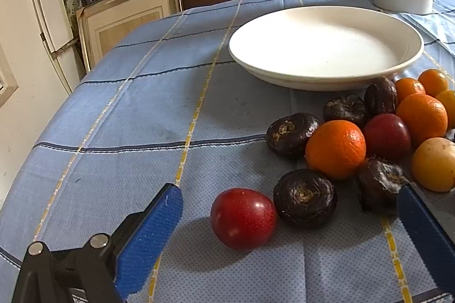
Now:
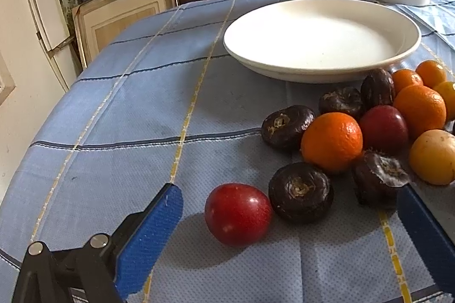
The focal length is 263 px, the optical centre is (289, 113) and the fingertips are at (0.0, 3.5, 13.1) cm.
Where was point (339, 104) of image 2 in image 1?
[343, 111]
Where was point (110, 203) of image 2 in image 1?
[113, 204]
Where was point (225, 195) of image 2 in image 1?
[231, 200]
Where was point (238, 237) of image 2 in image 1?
[243, 241]
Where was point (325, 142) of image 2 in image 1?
[330, 149]
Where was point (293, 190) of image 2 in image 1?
[298, 195]
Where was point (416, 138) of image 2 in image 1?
[418, 145]
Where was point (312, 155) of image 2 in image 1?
[317, 162]
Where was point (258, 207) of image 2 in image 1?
[263, 212]
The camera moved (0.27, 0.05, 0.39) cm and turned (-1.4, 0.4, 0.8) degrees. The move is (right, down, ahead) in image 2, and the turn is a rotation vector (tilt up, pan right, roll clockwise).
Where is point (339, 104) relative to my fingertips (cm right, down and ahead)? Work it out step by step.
Match in image 1: (343, 111)
Lens distortion: small
Corrected for the turn = (343, 111) rotated by (1.4, -0.4, -0.8) degrees = (341, 104)
Disparity in x = 341 - 339 = 2 px, too small to triangulate
Estimated depth ≈ 22.0 cm
Right of the camera = (x - centre x) × depth / focal length = (339 - 289) × 22.0 / 263 = 4.2 cm
Down from the camera = (y - centre y) × depth / focal length = (104 - 113) × 22.0 / 263 = -0.8 cm
From the fingertips = (right, down, depth) - fingertips = (4.2, -0.8, 22.0) - (0.0, 3.5, 13.1) = (4.2, -4.3, 8.9) cm
Is that point where the fingertips would close? no
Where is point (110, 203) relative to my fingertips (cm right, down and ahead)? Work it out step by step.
Match in image 1: (113, 204)
Lens distortion: too large to triangulate
Estimated depth ≈ 18.0 cm
Right of the camera ≈ -15.7 cm
Down from the camera ≈ 7.8 cm
From the fingertips = (right, down, depth) - fingertips = (-15.7, 7.8, 18.0) - (0.0, 3.5, 13.1) = (-15.7, 4.3, 4.9) cm
Is that point where the fingertips would close? no
